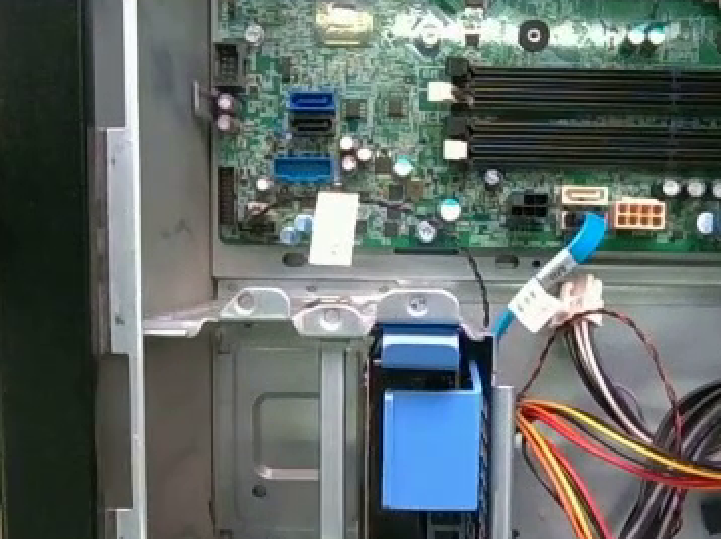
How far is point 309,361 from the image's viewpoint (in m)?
0.32

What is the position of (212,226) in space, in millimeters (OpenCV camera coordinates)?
(-57, -16, 317)

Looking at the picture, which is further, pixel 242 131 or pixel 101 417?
pixel 242 131

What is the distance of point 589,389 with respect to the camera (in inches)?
11.47

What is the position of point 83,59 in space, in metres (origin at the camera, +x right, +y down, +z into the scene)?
(-0.052, -0.039, 0.157)

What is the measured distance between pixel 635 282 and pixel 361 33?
143 millimetres

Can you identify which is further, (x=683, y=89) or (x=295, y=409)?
(x=295, y=409)

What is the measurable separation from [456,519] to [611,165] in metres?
0.17

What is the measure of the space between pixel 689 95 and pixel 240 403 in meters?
0.21

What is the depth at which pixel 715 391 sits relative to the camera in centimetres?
27.1

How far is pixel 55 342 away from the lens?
0.513 ft

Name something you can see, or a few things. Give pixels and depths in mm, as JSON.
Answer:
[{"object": "motherboard", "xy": [572, 47], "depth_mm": 303}]

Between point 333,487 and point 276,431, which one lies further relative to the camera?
point 276,431

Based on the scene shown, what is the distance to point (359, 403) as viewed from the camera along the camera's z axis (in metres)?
0.18

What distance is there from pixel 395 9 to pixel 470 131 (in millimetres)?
55

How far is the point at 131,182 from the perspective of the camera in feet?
0.53

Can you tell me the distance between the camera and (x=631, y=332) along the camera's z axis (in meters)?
0.31

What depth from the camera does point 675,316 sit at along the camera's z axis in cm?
31.1
